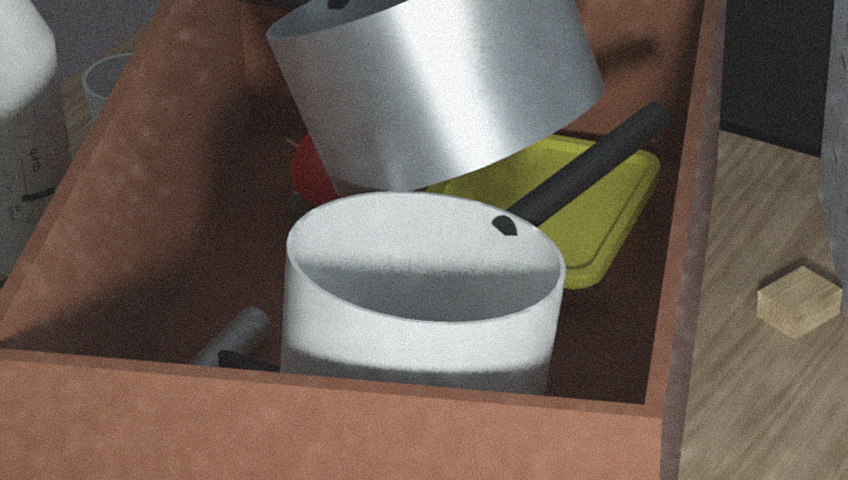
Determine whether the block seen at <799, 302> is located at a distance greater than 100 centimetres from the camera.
Yes.
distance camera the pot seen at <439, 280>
146 centimetres.
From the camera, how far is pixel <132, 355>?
159 centimetres.
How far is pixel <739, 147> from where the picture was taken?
185 centimetres.
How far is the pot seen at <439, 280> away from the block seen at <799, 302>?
32 centimetres.
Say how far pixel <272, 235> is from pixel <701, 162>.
40 centimetres.
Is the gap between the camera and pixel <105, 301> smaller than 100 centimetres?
No.
